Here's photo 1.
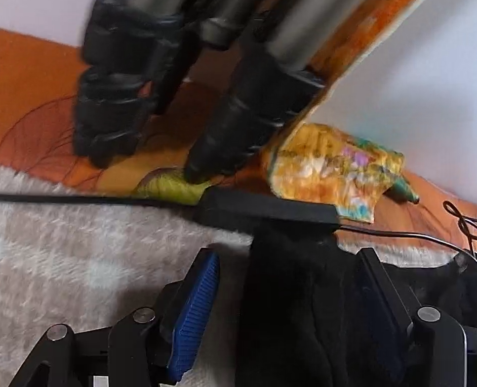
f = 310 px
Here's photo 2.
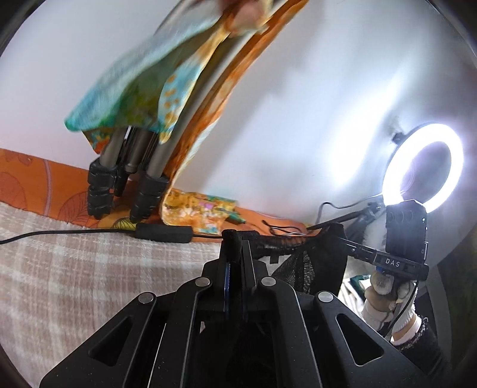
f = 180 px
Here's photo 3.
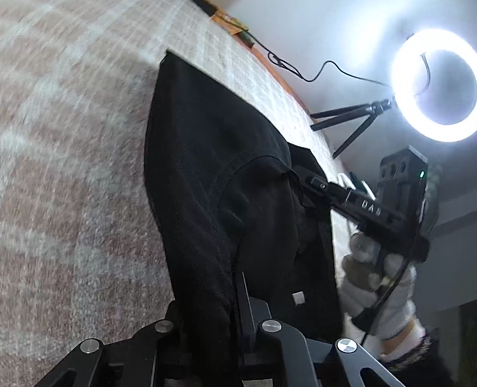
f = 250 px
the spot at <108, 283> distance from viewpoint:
91 millimetres
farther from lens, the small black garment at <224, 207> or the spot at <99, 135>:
the small black garment at <224, 207>
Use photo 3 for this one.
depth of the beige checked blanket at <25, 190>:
73 millimetres
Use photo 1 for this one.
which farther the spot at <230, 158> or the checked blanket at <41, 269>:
the spot at <230, 158>
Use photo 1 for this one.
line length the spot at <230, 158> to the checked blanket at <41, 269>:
84 millimetres
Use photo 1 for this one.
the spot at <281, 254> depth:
129 millimetres
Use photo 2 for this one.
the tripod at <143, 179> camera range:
145 millimetres
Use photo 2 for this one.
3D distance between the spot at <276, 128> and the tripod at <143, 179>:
165 millimetres
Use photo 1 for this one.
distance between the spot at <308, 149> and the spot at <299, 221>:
58 millimetres
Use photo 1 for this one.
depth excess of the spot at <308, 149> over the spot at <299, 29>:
102 millimetres
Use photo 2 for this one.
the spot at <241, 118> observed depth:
192 millimetres
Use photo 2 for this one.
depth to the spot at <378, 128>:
245 millimetres
